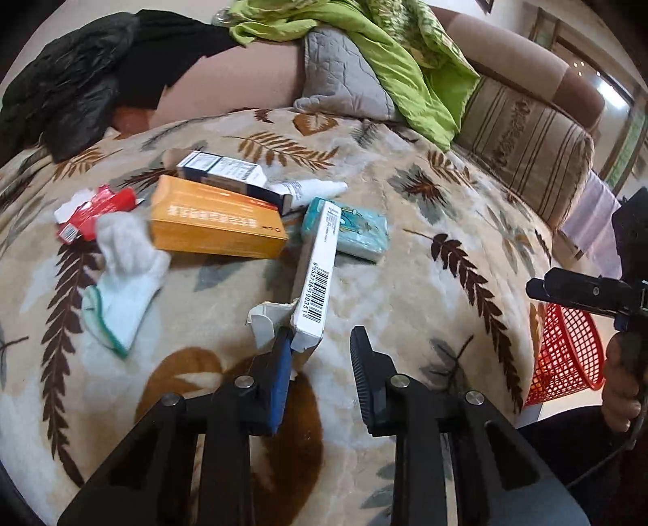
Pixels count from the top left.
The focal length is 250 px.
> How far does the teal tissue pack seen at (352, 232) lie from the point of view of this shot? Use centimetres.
21.7 centimetres.
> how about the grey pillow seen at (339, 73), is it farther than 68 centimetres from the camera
No.
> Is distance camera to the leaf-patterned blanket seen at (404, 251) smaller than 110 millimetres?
No.
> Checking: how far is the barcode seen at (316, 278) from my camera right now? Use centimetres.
12.6 centimetres.
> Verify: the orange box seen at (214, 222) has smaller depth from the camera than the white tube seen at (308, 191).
Yes.
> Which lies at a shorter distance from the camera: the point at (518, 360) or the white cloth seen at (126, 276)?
The white cloth seen at (126, 276).
